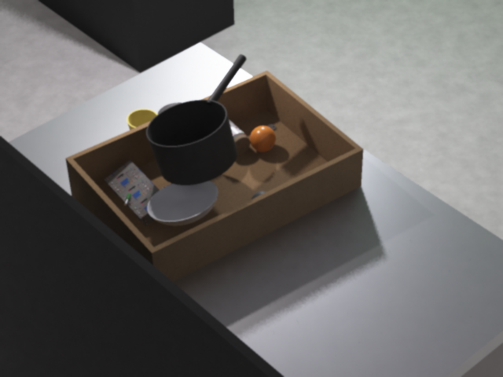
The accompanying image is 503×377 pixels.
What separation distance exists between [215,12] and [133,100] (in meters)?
1.848

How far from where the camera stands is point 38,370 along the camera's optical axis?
307.4cm

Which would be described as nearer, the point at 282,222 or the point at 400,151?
the point at 282,222

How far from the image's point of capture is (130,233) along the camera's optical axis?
2.643 m

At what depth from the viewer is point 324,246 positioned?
275.2 cm

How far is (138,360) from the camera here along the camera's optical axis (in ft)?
8.120

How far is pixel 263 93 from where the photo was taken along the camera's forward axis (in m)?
3.096

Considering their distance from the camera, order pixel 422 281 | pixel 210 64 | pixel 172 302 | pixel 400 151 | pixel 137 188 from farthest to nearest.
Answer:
pixel 400 151
pixel 210 64
pixel 137 188
pixel 422 281
pixel 172 302

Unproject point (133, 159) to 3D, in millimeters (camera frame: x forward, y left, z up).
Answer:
(2942, 298, 74)

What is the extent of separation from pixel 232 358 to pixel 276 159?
0.961m

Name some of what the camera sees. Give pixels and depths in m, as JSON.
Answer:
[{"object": "pot", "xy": [192, 129], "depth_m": 2.912}]

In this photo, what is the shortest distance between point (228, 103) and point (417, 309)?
786mm

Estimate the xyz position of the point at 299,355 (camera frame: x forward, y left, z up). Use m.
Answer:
(2.508, -0.104, -0.359)

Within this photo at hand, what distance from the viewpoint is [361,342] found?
2.531 m

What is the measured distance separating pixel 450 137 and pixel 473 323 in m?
2.001

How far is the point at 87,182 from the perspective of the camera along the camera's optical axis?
108.47 inches

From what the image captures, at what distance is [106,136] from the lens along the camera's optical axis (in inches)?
120.89

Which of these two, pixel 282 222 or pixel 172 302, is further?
pixel 282 222
